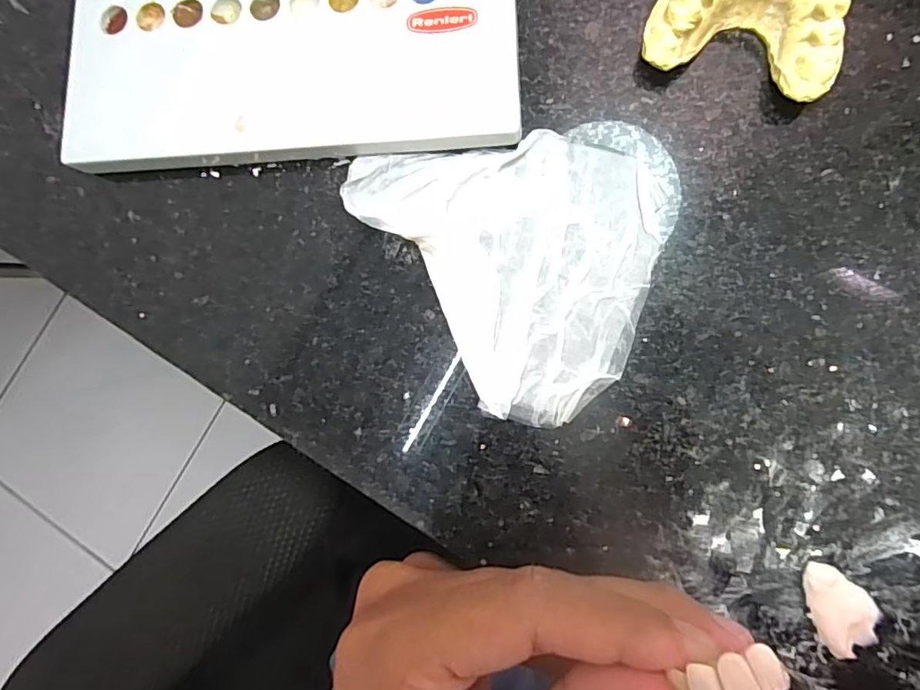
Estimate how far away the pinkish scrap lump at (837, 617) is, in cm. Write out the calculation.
Opposite edges: (808, 562), (869, 646)
Physical span ≈ 2.8 cm
Span in the image = √((869 - 808)² + (646 - 562)²) = 104 px
Focal length ≈ 520 px
Depth = focal length · physical span / span in the image = 520 · 2.8 / 104 = 14.0 cm
